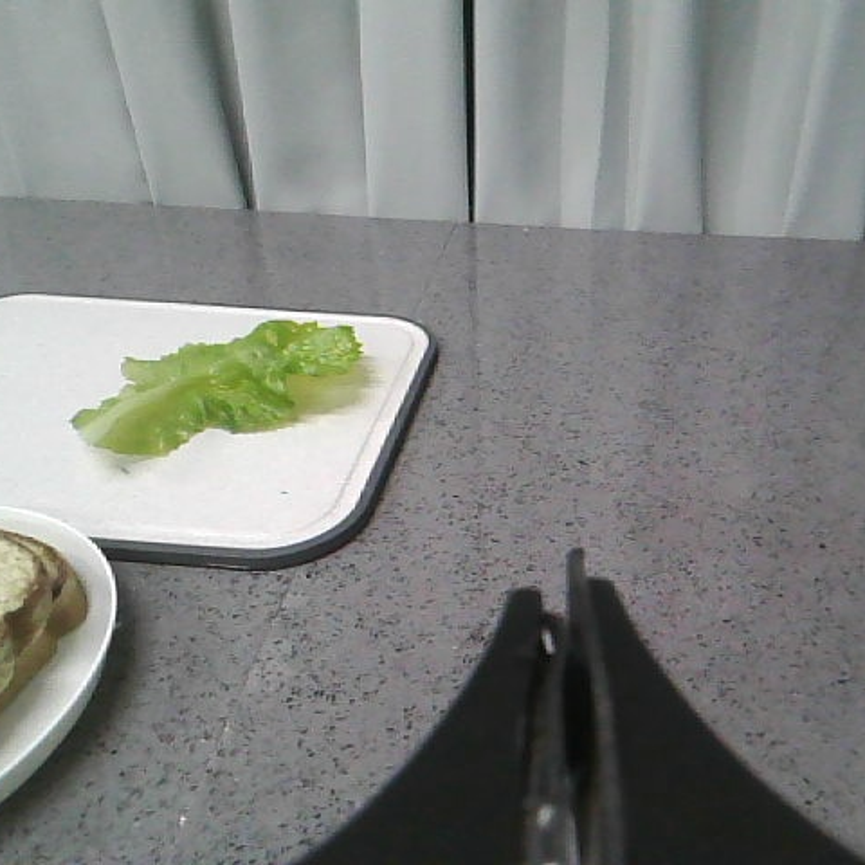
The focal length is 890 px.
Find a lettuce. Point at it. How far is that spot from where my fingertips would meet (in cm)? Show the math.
Where the fingertips would meet: pixel (568, 655), depth: about 11.7 cm
Lettuce: pixel (229, 386), depth: about 48.7 cm
Ahead = object depth - fingertip depth = 48.7 - 11.7 = 37.0 cm
Right of the fingertips: about -17.6 cm
Down from the fingertips: about -4.6 cm
Distance = sqrt(ahead^2 + right^2 + down^2) = sqrt(37.0^2 + (-17.6)^2 + (-4.6)^2) = 41.2 cm
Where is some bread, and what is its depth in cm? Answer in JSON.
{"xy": [29, 593], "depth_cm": 33.0}
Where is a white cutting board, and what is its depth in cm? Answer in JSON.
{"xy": [260, 500], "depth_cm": 42.7}
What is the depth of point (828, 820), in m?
0.297
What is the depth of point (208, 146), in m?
0.768
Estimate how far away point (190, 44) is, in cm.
72.5
